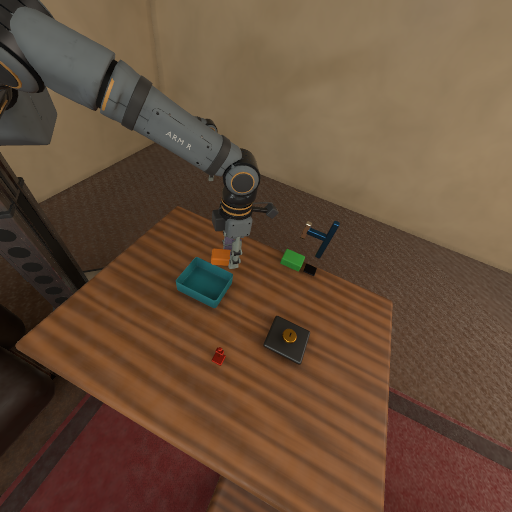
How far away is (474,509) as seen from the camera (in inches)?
46.84

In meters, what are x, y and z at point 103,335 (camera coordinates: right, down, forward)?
(-0.455, 0.237, 0.708)

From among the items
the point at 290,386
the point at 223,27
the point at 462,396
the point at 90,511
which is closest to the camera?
the point at 290,386

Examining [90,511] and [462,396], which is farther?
[462,396]

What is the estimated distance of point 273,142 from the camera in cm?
255.6

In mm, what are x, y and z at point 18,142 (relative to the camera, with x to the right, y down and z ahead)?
(-598, -286, 598)

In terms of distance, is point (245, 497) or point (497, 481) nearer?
point (245, 497)

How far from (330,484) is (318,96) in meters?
2.535

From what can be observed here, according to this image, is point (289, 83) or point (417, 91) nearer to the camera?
point (417, 91)

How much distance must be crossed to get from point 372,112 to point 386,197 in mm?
833

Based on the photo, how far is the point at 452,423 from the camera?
1.423m

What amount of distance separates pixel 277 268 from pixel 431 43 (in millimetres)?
2012

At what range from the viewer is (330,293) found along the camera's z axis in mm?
946

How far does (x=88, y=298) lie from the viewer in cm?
77.2

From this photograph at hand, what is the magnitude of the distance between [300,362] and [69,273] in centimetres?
109.1

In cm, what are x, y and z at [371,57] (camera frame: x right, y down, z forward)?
(88.3, -151.7, 181.5)

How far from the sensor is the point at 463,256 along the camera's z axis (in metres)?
2.512

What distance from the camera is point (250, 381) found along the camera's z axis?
69.5 centimetres

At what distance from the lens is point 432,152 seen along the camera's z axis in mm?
2053

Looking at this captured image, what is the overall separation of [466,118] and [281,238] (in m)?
1.691

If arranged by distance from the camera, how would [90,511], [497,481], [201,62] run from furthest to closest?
[201,62] → [497,481] → [90,511]

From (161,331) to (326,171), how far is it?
236.5 centimetres

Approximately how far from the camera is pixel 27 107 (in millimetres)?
561
